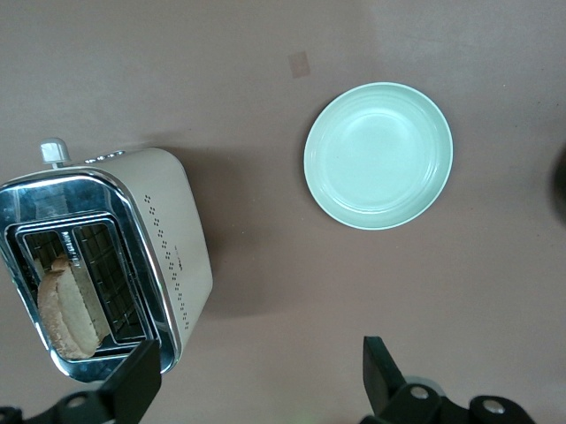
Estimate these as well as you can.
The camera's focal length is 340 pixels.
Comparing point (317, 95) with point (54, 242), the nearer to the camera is point (54, 242).
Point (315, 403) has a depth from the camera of 63 centimetres.
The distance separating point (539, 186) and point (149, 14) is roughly 59 centimetres.
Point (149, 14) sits 44 centimetres from the camera.
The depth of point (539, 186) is 49 centimetres.
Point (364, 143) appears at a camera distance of 47 centimetres.
